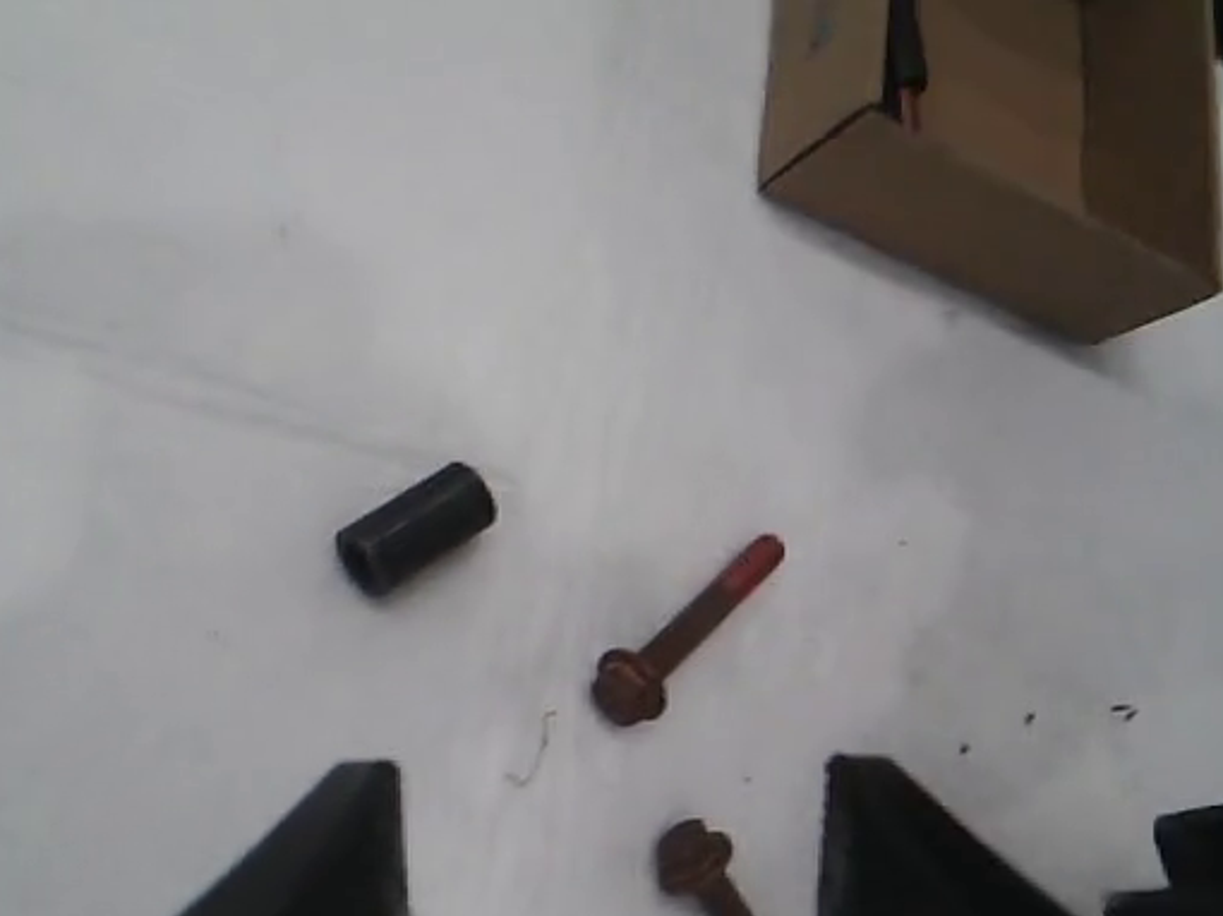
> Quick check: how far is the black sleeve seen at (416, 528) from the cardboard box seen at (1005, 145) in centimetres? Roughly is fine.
Approximately 28 centimetres.
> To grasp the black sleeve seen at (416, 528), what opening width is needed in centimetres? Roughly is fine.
Approximately 2 centimetres.
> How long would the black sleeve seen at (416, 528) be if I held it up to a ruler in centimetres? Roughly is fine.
Approximately 4 centimetres.
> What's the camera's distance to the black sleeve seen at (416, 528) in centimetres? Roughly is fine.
Approximately 27 centimetres.
